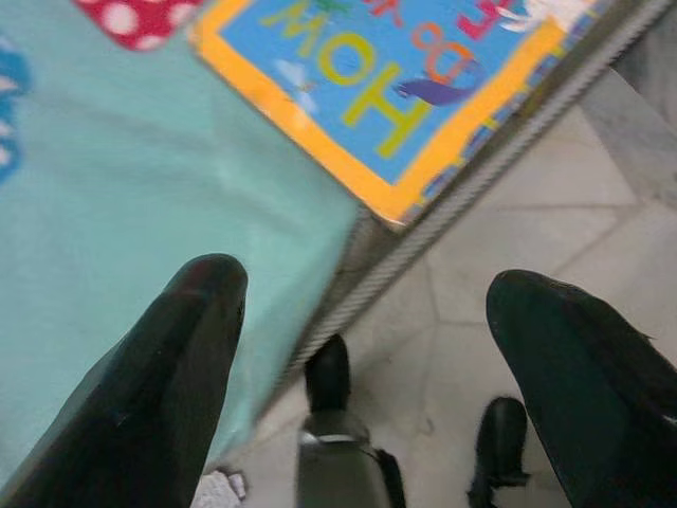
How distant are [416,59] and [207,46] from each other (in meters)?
0.103

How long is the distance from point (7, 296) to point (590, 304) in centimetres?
25.0

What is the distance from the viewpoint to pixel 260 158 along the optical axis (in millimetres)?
209

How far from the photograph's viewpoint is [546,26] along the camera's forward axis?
0.683 ft

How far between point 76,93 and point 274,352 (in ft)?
0.551

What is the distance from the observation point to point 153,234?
20.8cm

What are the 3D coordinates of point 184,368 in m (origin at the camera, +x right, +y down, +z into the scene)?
(-0.024, 0.017, 0.065)

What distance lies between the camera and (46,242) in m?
0.212

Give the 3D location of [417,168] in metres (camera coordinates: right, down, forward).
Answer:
(0.035, -0.041, 0.204)

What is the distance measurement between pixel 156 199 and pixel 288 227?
0.067 m

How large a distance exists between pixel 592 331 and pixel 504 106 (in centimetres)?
16.4

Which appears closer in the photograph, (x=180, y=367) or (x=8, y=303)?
(x=180, y=367)

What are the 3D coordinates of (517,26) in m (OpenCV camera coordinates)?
(0.085, -0.111, 0.208)

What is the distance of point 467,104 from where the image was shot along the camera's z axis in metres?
0.205

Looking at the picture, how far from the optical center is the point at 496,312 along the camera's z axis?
0.330ft

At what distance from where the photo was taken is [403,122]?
0.671 feet

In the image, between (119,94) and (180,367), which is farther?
(119,94)

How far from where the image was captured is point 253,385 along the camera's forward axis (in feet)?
0.678

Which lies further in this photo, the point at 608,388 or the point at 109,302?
the point at 109,302

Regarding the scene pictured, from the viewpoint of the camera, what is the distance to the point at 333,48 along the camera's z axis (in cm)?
20.8

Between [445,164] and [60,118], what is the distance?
0.644ft
